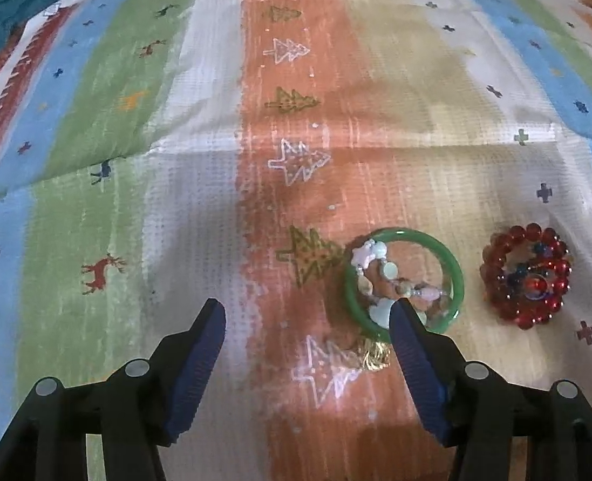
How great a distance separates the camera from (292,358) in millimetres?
167

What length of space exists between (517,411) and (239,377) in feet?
0.440

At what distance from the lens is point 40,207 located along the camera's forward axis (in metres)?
0.207

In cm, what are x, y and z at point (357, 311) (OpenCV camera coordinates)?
(3.4, 4.0, 17.9)

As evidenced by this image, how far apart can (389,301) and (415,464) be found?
9.8 centimetres

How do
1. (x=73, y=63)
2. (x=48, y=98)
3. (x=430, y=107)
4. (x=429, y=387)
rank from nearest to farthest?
(x=429, y=387) < (x=430, y=107) < (x=48, y=98) < (x=73, y=63)

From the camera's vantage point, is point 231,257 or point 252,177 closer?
point 231,257

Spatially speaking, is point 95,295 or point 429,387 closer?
point 429,387

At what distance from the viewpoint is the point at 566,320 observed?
0.167 metres

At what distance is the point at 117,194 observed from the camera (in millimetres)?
206

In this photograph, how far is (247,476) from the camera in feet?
0.455

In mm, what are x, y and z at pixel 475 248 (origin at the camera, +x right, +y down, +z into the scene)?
(116, 6, 193)

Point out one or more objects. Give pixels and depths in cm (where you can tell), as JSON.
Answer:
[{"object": "small gold trinket", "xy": [373, 353], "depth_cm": 17.0}, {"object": "red bead bracelet", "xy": [524, 280]}, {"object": "striped spread", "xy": [111, 137], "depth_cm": 22.9}, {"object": "pale bead bracelet", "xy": [379, 270]}, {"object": "green bangle", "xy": [454, 273]}]

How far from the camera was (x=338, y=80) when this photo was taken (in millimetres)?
249

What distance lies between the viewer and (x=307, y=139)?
0.735 feet

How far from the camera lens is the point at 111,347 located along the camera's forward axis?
168mm

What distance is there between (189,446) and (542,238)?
0.254m

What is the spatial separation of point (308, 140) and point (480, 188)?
128mm
